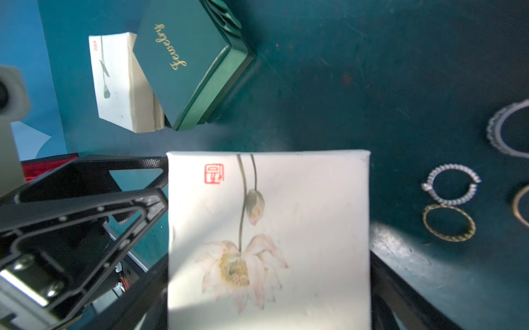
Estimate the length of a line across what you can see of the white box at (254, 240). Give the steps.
True size ≈ 7.6 cm
Edges: (169, 240), (368, 240)
Size in pixels = 368 - 169 = 199 px
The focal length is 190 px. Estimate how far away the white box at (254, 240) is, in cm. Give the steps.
Distance from the camera = focal length · true size / size in pixels = 190 · 7.6 / 199 = 7.3 cm
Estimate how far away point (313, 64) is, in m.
0.120
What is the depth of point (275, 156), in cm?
7.1
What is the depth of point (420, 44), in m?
0.092
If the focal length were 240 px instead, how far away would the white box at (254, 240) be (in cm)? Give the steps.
Distance from the camera = focal length · true size / size in pixels = 240 · 7.6 / 199 = 9.2 cm
